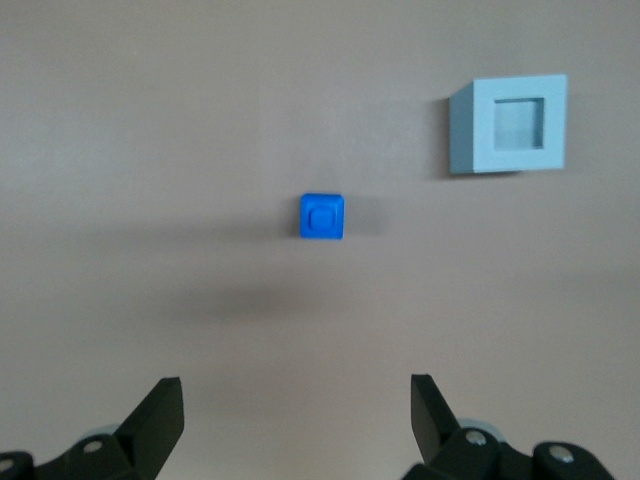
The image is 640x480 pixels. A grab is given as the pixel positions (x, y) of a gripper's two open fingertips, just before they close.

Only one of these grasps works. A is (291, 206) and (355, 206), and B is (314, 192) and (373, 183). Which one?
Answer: A

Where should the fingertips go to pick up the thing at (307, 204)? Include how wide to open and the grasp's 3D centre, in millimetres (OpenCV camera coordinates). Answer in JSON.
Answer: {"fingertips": [[293, 214], [352, 215]], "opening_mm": 66, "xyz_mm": [-1, -28, 428]}

